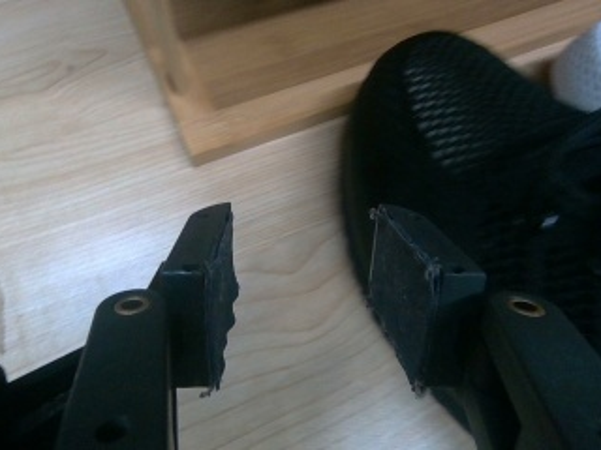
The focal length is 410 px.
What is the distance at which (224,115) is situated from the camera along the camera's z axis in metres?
0.197

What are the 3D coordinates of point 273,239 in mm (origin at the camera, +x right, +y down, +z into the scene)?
(-13, 6, 182)

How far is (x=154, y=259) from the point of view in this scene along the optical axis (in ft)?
0.567

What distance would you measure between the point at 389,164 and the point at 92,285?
13.1 centimetres

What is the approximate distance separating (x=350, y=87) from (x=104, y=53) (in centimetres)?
13.8

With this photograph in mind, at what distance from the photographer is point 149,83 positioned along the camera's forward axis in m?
0.213

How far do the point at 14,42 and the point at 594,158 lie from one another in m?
0.278

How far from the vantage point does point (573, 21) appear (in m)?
0.257

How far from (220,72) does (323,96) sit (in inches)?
2.25

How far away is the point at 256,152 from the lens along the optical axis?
20.1cm

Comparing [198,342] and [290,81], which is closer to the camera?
[198,342]

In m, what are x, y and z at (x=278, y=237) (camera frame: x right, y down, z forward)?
(-0.010, 0.005, 0.183)

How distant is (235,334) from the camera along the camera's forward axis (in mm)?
163

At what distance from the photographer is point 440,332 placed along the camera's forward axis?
3.04 inches

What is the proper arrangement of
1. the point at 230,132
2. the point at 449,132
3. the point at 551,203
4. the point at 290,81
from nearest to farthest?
the point at 551,203, the point at 449,132, the point at 230,132, the point at 290,81

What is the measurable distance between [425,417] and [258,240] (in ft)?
0.315

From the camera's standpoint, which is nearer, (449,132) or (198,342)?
(198,342)

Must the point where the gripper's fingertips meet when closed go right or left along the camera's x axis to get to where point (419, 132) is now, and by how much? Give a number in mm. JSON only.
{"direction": "right", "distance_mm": 43}

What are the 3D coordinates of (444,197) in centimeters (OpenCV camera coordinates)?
(4.8, -0.9, 14.0)

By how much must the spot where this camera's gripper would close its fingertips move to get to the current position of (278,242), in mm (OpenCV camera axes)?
(-10, 0, 68)

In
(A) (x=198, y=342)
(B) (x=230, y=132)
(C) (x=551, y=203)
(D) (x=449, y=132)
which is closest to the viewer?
(A) (x=198, y=342)

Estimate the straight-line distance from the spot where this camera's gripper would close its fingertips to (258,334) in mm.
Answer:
64

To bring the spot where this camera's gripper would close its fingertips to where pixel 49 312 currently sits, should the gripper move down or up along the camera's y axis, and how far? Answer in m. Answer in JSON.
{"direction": "down", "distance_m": 0.028}

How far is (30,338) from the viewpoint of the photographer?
0.504 ft

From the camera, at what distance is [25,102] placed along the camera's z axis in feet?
0.660

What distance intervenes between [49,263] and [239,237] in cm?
8.3

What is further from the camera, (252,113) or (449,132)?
(252,113)
